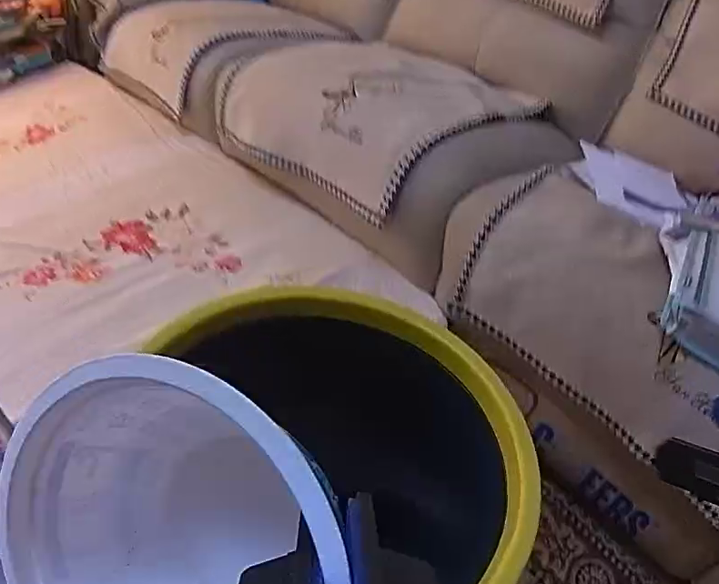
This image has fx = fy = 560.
Question: Along the viewing direction, how far away is the bin at (505,438)? Tell me briefly.
Answer: 31.3 centimetres, roughly.

Question: Along the viewing direction, how far away is the spot at (37,523)? Tell me briefly.
Answer: 11.7 centimetres, roughly.

Question: Along the viewing direction, how far away is the white cup at (150,510)? Tell me briefly.
Answer: 12.7 centimetres, roughly.

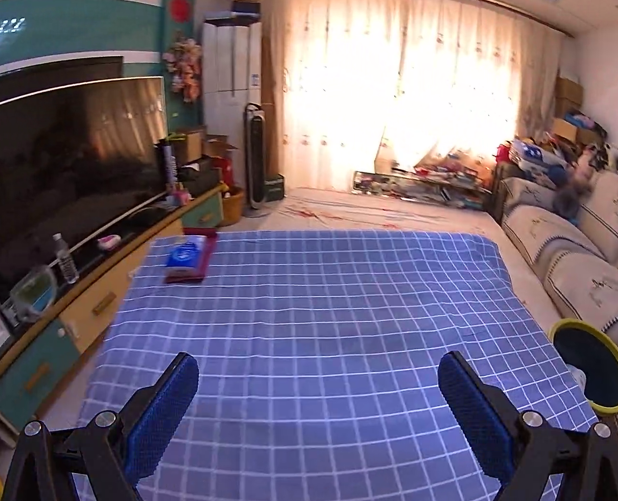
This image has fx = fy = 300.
Question: Along the viewing direction, how far away is the blue checked tablecloth at (317,323)? Tell me briefly.
Answer: 35.7 centimetres, roughly.

Question: Along the viewing direction, how far away is the spot at (148,152)? Tell me briefly.
Answer: 171.7 centimetres, roughly.

Question: Along the viewing direction, how far away is the spot at (342,484)? Tell me briefly.
Answer: 18.2 centimetres, roughly.

